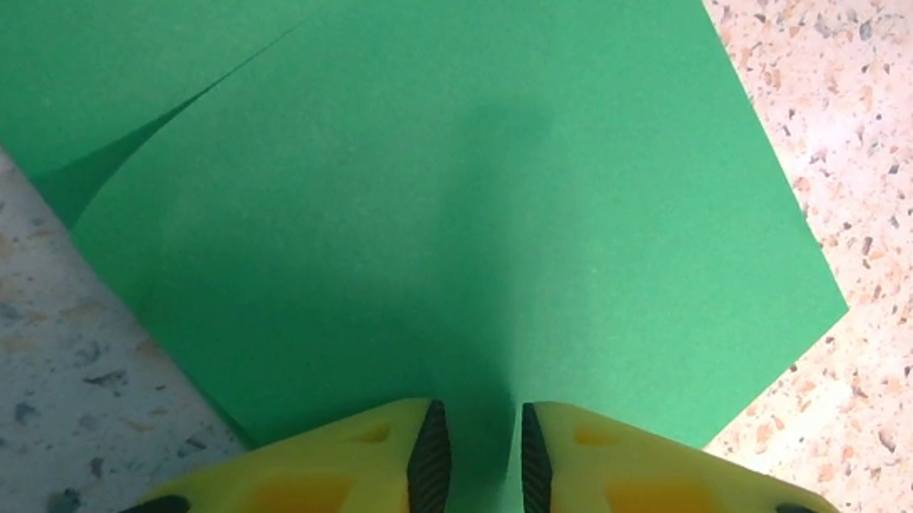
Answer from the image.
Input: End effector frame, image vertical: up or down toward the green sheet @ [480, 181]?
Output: up
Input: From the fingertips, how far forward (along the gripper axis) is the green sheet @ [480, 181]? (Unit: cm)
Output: 1.7 cm
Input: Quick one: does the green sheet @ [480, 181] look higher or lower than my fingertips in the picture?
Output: higher
